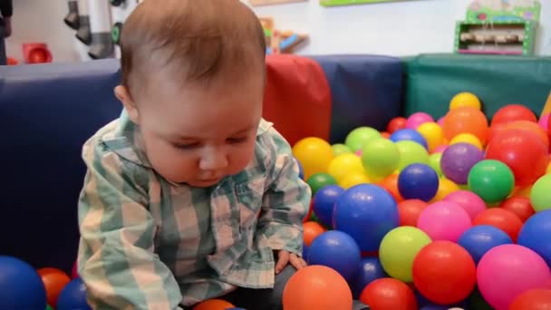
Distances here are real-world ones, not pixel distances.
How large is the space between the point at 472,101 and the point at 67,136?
4.00 feet

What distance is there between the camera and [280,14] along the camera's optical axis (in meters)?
2.47

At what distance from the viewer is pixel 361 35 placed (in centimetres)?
218

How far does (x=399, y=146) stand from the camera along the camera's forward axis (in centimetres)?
138

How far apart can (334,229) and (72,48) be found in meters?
2.83

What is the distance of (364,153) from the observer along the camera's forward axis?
130 centimetres

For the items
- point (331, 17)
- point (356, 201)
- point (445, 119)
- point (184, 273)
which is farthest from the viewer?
point (331, 17)

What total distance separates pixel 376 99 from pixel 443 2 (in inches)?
19.2

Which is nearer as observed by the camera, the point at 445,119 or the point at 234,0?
the point at 234,0

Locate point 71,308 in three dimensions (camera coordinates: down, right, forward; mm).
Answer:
(250, -332, 814)

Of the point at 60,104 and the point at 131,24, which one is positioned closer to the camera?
the point at 131,24

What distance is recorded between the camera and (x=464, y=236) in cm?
92

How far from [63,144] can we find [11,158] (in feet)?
0.30

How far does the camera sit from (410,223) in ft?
3.51

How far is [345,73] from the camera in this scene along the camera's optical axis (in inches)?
63.2

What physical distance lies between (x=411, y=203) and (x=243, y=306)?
447mm

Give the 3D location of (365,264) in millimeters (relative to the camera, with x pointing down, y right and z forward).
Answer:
(215, 178, 987)

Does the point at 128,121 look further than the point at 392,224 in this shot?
No

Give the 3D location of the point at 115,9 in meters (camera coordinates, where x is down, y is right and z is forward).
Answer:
(-0.94, -1.03, 3.23)

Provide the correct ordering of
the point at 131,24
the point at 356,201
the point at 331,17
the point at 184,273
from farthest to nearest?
the point at 331,17
the point at 356,201
the point at 184,273
the point at 131,24

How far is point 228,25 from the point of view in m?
0.60

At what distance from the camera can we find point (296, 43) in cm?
242

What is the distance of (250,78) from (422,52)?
1521mm
